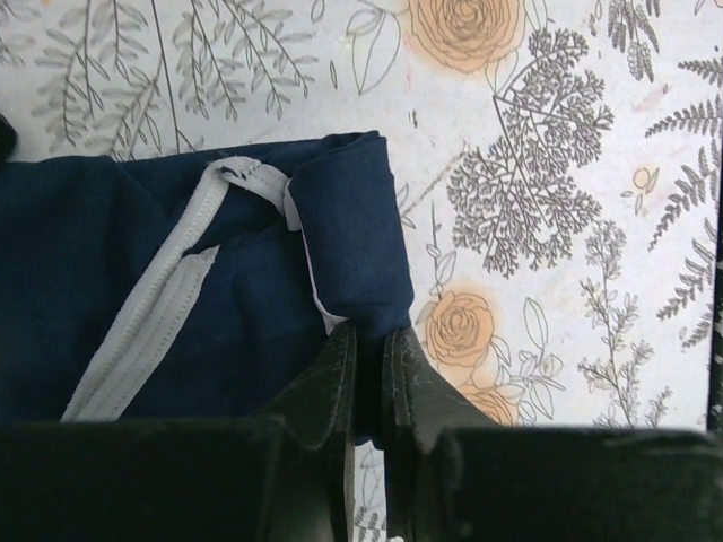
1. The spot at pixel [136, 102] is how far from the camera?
It's roughly 13.8 cm from the lens.
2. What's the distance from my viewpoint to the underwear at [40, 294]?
Maybe 13.2 cm.
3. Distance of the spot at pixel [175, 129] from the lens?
It's 14.1 cm away.
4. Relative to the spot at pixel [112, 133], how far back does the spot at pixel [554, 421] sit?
Around 4.7 cm, I think.
